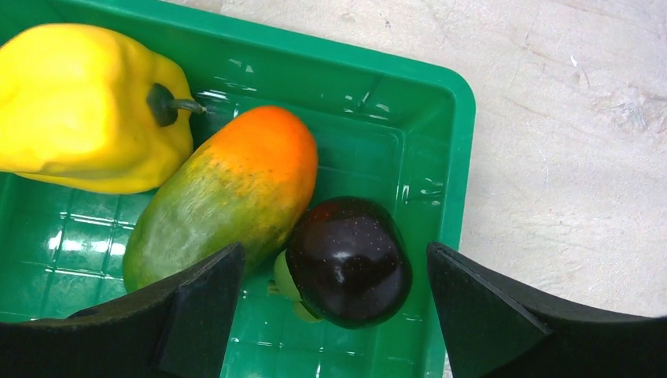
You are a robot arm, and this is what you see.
Assuming camera axes x right, y down, z forward, what's the position vector of the purple eggplant with respect to the gripper fingertips, in centimeters? (0.7, 0.3, 0.2)
